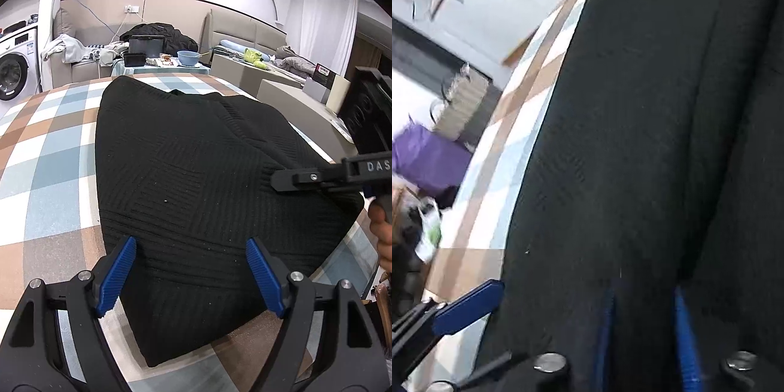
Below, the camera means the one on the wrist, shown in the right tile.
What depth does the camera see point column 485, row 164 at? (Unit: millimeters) 496 mm
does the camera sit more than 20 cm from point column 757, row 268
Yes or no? No
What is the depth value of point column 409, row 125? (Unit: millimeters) 1736 mm
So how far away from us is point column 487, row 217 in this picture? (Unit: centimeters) 39.3 cm
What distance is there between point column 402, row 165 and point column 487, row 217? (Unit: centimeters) 153.4 cm
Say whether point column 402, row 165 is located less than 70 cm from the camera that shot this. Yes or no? No
